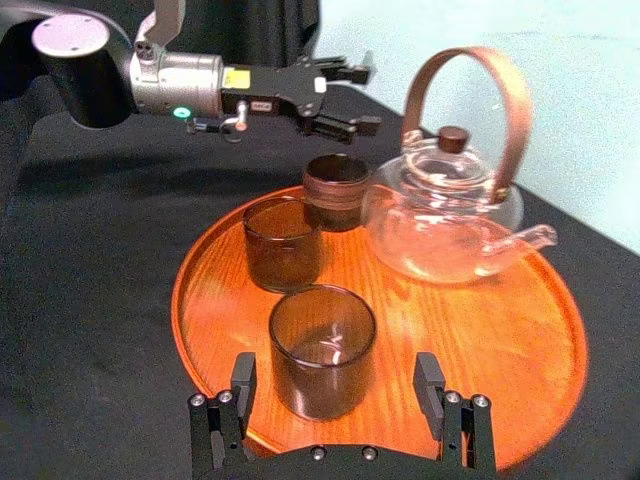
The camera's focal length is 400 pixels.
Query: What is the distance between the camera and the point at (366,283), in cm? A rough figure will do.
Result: 35
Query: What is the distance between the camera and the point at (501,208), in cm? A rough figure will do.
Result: 32
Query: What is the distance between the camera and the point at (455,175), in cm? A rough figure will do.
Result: 32
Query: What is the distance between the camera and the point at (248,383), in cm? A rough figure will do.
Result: 16
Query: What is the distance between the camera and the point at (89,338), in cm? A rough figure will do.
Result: 30
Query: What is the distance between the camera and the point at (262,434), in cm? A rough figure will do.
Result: 24
